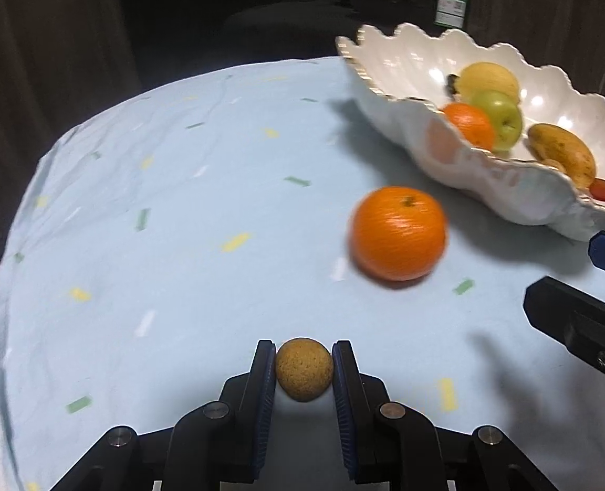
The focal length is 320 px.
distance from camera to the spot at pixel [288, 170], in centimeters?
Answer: about 20.5 cm
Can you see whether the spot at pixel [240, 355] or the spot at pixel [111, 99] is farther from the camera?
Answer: the spot at pixel [111, 99]
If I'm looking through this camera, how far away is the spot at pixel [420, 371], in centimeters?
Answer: about 12.0 cm
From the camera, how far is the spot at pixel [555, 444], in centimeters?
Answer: about 8.8 cm
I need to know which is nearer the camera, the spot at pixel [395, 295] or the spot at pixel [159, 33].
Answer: the spot at pixel [395, 295]
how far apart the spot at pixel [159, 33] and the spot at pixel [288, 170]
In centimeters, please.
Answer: about 48.7 cm
